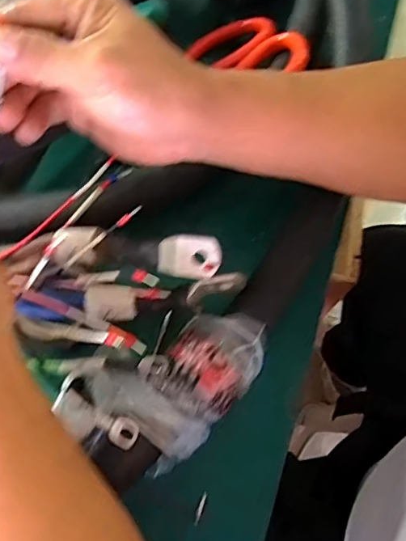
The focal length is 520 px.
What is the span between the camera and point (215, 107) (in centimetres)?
28.7

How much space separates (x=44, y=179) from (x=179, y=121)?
178 mm

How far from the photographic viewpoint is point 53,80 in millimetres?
267

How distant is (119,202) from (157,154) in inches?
3.35

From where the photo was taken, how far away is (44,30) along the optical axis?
0.888ft

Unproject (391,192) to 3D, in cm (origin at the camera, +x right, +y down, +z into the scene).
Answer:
(11.7, -4.9, 32.9)

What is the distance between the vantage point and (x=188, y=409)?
30.3cm

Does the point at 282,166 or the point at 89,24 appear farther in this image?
the point at 282,166

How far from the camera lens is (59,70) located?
264 millimetres

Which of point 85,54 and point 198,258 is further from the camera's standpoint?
point 198,258

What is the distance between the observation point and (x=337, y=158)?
317mm

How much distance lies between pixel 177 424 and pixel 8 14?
23.7 cm

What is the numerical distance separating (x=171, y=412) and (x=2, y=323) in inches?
4.11

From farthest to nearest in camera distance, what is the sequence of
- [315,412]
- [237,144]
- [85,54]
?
[315,412] → [237,144] → [85,54]

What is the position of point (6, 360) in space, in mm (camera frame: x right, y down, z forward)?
(-97, 44, 257)

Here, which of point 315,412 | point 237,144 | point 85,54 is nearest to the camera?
point 85,54

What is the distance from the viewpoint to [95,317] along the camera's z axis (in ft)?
1.094

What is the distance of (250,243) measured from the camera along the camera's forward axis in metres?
0.369

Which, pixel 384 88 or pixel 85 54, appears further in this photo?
pixel 384 88

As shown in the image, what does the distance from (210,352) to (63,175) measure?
210 millimetres

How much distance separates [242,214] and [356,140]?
9.2cm

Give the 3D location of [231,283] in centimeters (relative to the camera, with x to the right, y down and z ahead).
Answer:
(1.8, 0.8, 32.8)

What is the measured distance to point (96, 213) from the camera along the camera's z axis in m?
0.386
